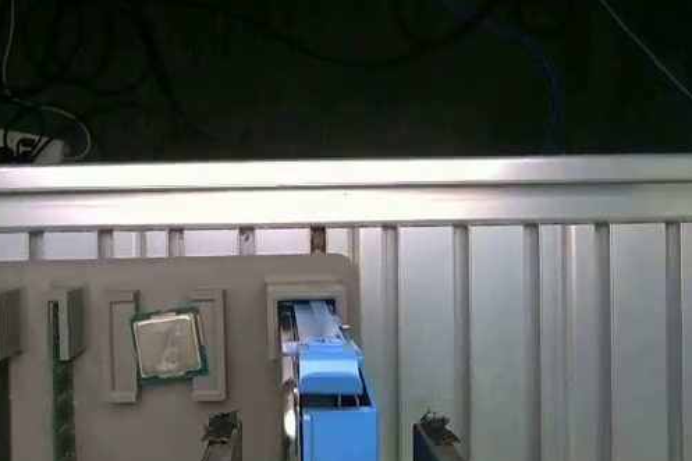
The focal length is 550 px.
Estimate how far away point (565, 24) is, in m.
1.111
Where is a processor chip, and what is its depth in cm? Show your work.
Location: (169, 340)
Edges: (164, 310), (173, 380)
Size in the image = √((173 - 164)² + (380 - 310)²) = 71 px
Actual size ≈ 3.7 cm
Depth = focal length · actual size / size in the image = 550 · 3.7 / 71 = 28.7 cm
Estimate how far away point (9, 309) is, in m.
0.289
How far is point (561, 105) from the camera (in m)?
1.117
